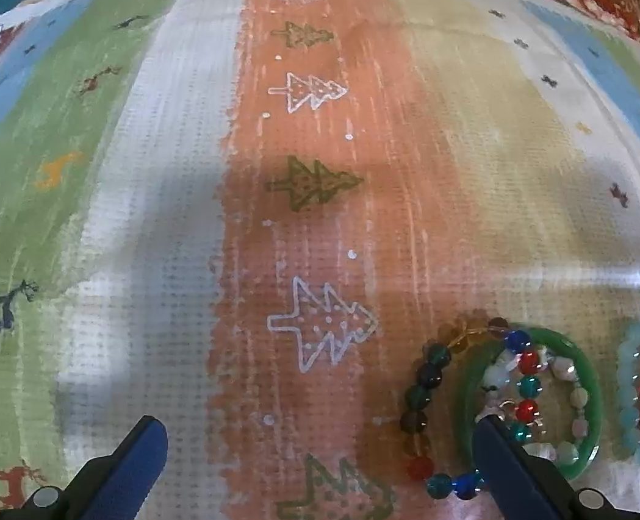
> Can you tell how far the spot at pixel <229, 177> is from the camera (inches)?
7
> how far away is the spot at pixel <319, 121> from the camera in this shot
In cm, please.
19
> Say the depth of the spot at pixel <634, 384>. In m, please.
0.13
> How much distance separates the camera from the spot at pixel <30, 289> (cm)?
13
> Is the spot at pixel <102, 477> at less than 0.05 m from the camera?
no
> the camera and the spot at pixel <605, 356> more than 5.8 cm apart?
yes
